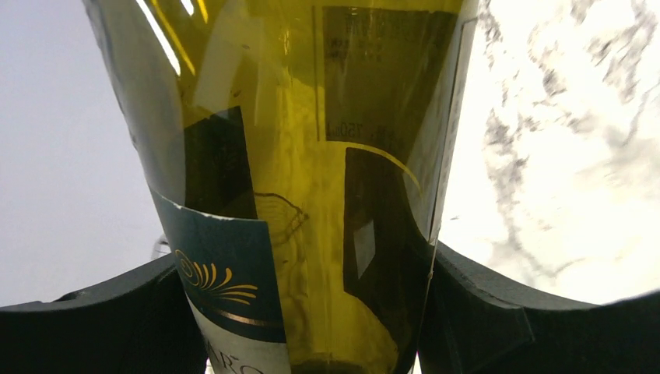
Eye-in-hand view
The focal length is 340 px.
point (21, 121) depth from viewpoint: 502 millimeters
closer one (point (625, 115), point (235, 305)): Point (235, 305)
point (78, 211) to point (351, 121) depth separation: 470 millimeters
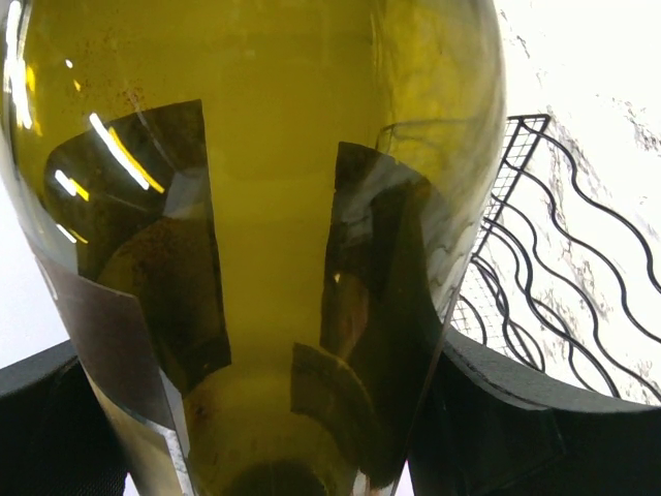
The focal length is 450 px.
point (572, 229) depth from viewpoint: 402 millimeters
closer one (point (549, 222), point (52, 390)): Point (52, 390)
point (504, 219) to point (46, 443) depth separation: 416 millimeters
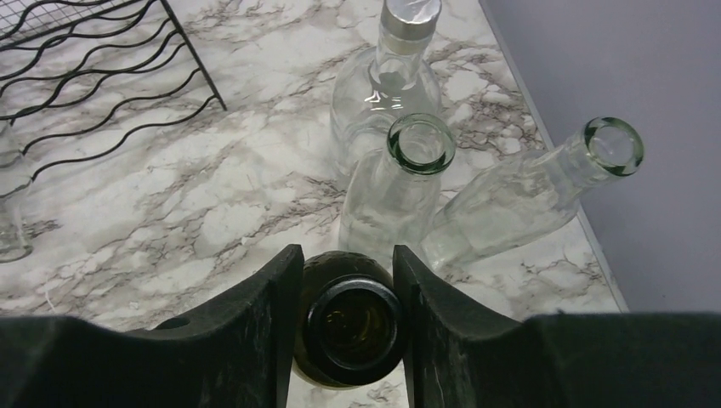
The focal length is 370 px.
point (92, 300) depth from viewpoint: 362 millimeters
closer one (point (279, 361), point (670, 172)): Point (279, 361)
